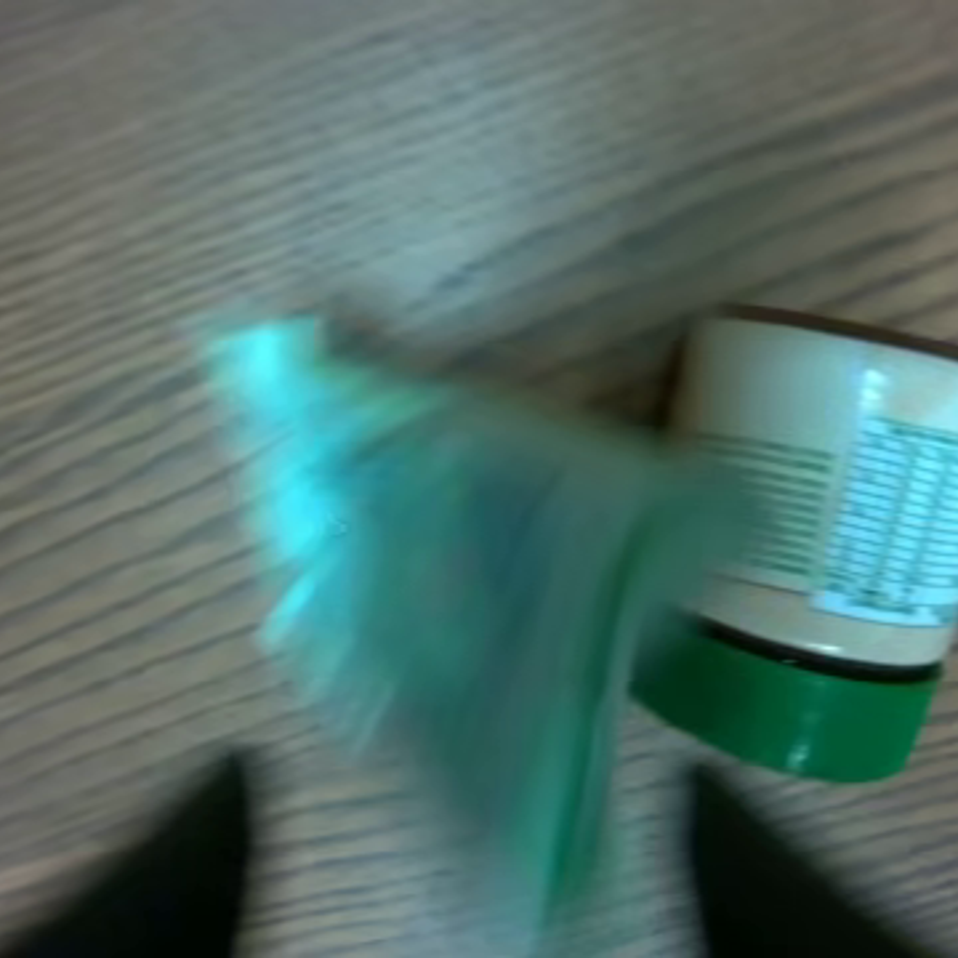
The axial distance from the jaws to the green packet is 12cm.
